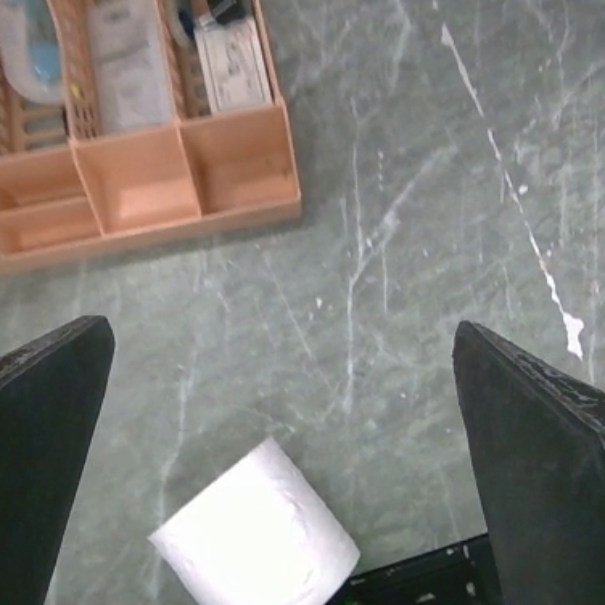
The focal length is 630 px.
Right now, the white roll located at [259, 549] is 29.7 centimetres from the gripper tips.
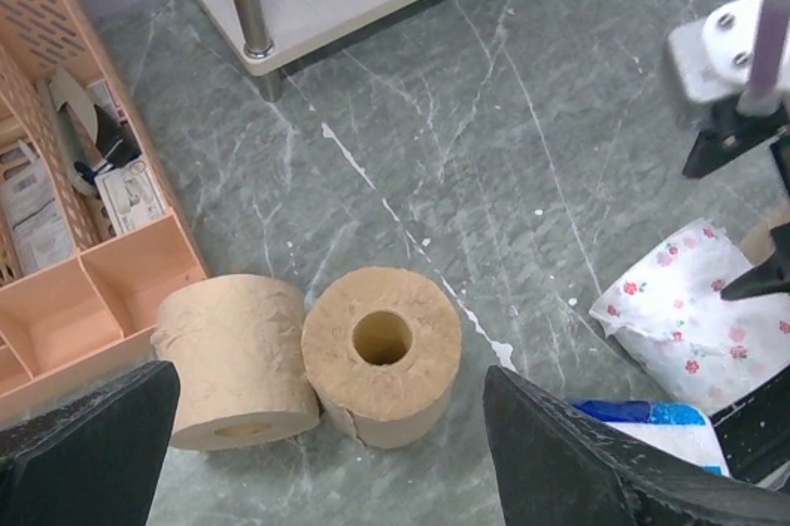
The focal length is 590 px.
Right now, the pink-print paper towel roll located at [708, 347] is 35.4 centimetres from the gripper tips.
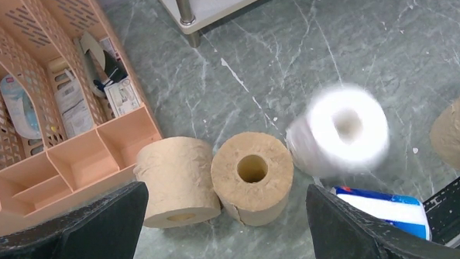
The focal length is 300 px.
Right now, the white roll located at [339, 137] is 27.3 centimetres from the gripper tips.
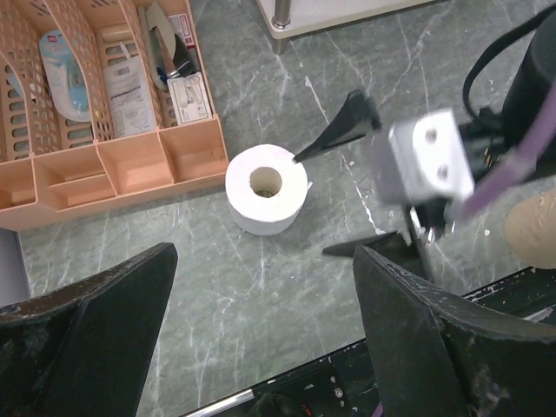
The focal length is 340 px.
Right now, the white roll located at [265, 182] is 31.6 centimetres from the gripper tips.
